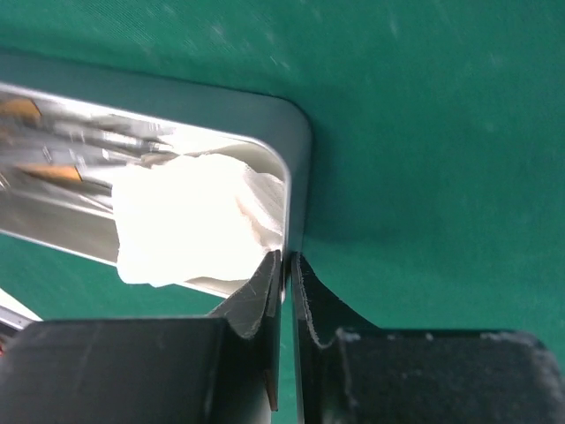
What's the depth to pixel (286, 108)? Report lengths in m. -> Close to 0.117 meters.
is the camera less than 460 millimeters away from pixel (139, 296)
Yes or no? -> Yes.
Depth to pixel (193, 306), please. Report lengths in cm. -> Approximately 23.5 centimeters.
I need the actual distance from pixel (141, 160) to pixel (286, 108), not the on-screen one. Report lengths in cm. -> 7.4 centimeters
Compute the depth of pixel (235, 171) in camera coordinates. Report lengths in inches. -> 5.2 inches.
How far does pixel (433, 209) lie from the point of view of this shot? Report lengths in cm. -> The depth is 12.9 centimeters.
